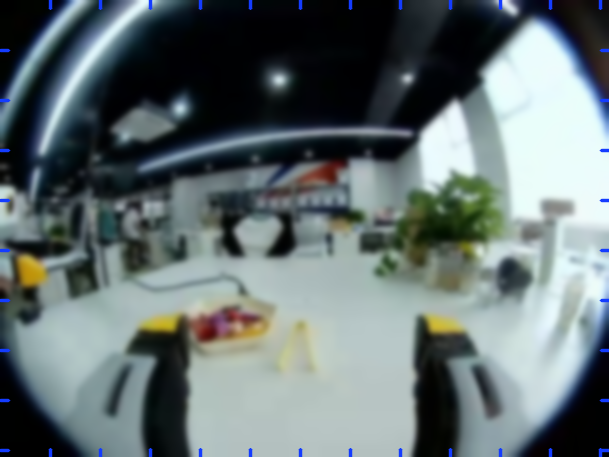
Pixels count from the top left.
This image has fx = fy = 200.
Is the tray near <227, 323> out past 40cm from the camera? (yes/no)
No
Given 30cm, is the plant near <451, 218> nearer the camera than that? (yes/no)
No
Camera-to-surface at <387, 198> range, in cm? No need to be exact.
472
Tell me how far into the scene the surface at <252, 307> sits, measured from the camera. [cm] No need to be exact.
42
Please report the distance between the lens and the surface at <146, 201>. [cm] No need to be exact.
484
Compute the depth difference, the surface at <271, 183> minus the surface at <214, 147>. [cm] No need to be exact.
163
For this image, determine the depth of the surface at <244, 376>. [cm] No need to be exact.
21
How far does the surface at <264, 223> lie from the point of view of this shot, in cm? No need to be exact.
123
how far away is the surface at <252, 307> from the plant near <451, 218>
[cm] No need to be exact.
60
